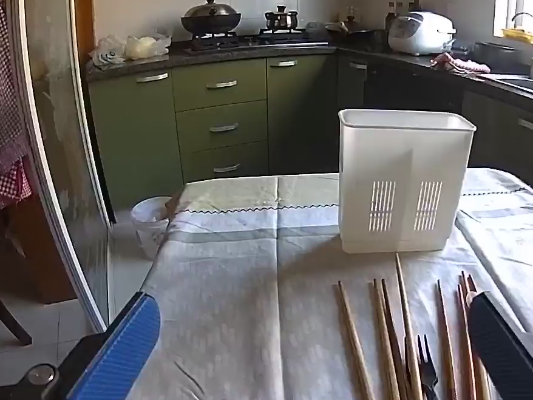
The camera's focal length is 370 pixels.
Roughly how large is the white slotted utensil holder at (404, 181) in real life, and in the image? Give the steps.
True size ≈ 16.7 cm
Edges: (406, 110), (406, 252)
Apparent size = 252 − 110 = 142 px
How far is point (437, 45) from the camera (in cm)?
160.4
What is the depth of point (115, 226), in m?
1.732
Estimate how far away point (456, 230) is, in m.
0.479
